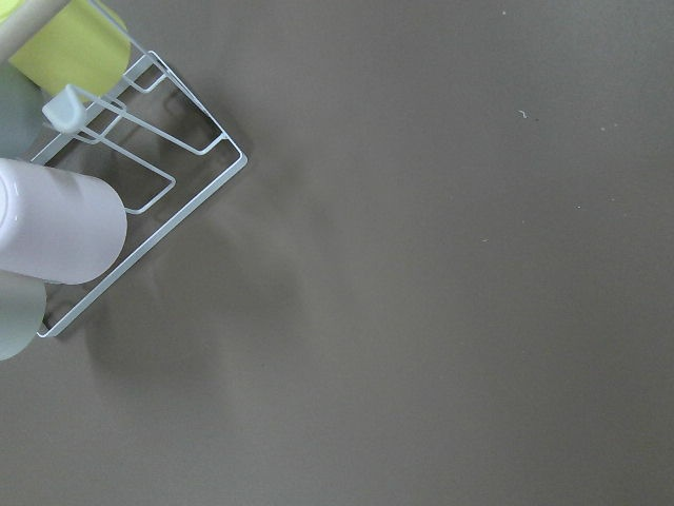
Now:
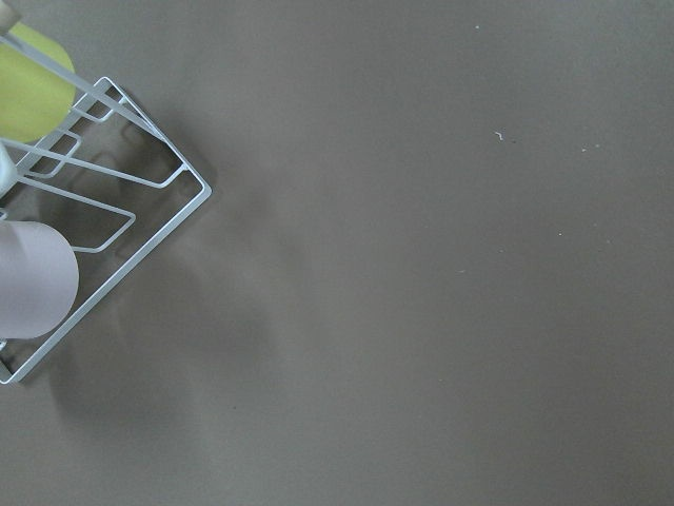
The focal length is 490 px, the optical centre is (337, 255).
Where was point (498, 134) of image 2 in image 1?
[522, 112]
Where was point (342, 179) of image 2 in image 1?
[373, 152]
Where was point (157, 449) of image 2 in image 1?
[187, 404]
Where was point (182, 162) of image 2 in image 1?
[222, 132]
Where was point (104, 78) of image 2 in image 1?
[150, 52]
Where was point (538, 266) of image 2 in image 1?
[558, 236]
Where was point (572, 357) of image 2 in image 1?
[589, 324]
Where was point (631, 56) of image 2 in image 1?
[649, 43]
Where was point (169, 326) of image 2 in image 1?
[202, 286]
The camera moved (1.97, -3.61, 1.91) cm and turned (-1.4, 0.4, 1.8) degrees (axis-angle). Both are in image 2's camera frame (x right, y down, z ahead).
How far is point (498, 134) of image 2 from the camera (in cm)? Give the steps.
In image 1: (522, 112)
Lens distortion: small
Corrected for the turn = (522, 112) rotated by (1.4, -0.4, -1.8) degrees = (515, 94)
Disparity in y = 94 - 134 = -40 px
Pixels from centre = 94 - 255 = -161 px
Depth = (focal length × move down - pixels from centre × move ahead) / disparity = (490 × (-3.61) - (-161) × 1.91) / (-40) = (-1768.9 - (-307.51)) / (-40) = -1461.39 / (-40) = 36.5 cm
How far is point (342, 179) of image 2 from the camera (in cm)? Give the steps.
In image 1: (373, 152)
Lens distortion: small
Corrected for the turn = (373, 152) rotated by (1.4, -0.4, -1.8) degrees = (366, 138)
Disparity in y = 138 - 179 = -41 px
Pixels from centre = 138 - 255 = -117 px
Depth = (focal length × move down - pixels from centre × move ahead) / disparity = (490 × (-3.61) - (-117) × 1.91) / (-41) = (-1768.9 - (-223.47)) / (-41) = -1545.43 / (-41) = 37.7 cm
